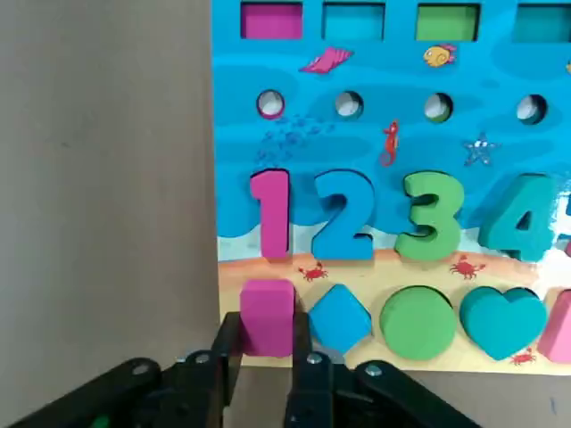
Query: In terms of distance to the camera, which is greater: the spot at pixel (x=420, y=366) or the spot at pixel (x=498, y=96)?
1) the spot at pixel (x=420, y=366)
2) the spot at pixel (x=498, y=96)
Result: 1
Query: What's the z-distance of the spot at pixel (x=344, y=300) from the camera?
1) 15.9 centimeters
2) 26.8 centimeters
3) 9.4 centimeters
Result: 1
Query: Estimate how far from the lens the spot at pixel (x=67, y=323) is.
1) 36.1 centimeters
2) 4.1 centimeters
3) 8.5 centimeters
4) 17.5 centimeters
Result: 4
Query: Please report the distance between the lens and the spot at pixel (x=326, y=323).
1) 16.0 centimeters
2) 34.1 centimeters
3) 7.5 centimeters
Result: 1
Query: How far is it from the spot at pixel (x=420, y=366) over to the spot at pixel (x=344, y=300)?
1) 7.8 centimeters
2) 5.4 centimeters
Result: 2
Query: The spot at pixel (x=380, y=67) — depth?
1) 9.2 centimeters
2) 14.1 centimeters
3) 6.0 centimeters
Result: 2
